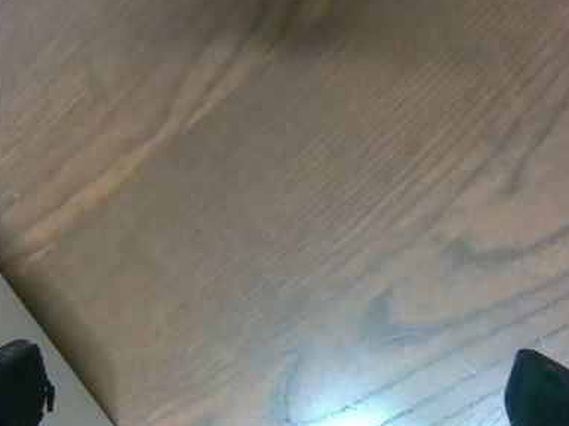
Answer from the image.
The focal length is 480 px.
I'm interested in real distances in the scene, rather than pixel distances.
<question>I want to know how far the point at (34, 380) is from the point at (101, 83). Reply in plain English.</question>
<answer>The distance is about 326 mm.</answer>
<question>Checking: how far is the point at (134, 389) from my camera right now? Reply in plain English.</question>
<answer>Roughly 365 mm from the viewpoint.</answer>
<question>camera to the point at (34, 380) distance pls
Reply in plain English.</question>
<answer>94 mm.</answer>
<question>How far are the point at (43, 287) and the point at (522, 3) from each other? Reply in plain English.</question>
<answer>Just about 408 mm.</answer>
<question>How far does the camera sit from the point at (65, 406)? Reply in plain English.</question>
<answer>The camera is 345 mm from the point at (65, 406).</answer>
